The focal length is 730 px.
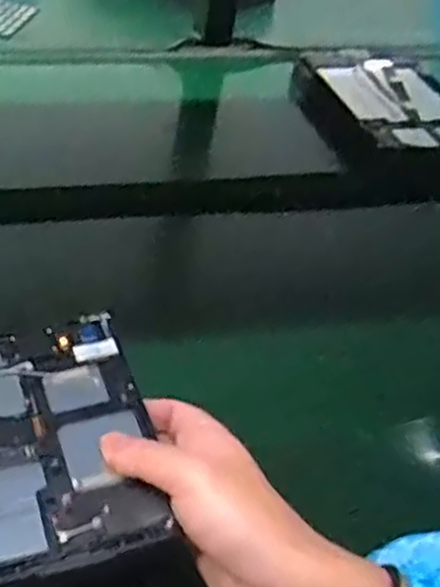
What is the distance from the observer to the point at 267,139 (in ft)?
3.668

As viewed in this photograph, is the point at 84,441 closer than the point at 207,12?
Yes

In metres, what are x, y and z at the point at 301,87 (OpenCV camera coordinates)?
(0.099, -0.261, 1.076)

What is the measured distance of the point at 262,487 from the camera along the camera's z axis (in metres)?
0.320

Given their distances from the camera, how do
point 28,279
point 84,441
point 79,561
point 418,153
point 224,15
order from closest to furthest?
1. point 79,561
2. point 84,441
3. point 28,279
4. point 418,153
5. point 224,15

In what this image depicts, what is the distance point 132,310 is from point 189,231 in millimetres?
102

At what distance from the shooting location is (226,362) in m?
0.723

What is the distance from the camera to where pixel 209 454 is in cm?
32.7

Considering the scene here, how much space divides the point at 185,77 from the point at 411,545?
93.2 cm

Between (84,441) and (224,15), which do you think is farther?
(224,15)

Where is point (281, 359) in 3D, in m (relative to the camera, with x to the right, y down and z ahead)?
(0.055, 0.065, 0.702)

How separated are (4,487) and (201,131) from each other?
0.904 m

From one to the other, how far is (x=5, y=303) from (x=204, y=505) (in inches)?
20.53

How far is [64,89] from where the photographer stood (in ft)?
3.933

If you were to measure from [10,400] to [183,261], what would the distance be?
441mm

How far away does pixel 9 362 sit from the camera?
39.2 centimetres

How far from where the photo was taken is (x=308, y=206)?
2.676ft

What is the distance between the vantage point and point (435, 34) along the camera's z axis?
1750mm

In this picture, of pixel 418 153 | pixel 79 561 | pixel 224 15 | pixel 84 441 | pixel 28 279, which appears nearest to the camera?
pixel 79 561

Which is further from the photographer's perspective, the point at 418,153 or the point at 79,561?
the point at 418,153

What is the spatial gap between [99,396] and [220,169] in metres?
0.828

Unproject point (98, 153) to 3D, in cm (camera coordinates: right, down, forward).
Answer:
(-19.8, -21.8, 122.3)

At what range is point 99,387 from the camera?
1.263 feet
